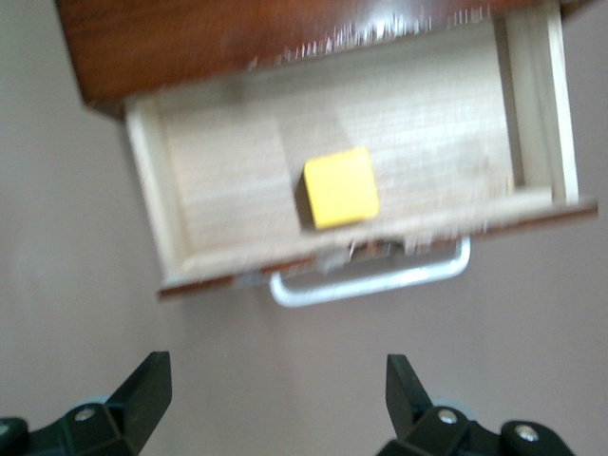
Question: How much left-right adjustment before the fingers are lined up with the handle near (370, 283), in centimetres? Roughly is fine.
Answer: 7 to the right

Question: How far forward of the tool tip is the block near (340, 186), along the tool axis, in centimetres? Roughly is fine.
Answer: 12

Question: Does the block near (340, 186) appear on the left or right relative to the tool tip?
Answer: right

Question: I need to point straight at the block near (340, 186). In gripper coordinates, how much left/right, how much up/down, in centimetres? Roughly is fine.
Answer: 4 to the right, then 8 up

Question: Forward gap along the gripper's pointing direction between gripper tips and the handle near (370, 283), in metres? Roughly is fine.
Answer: 0.18

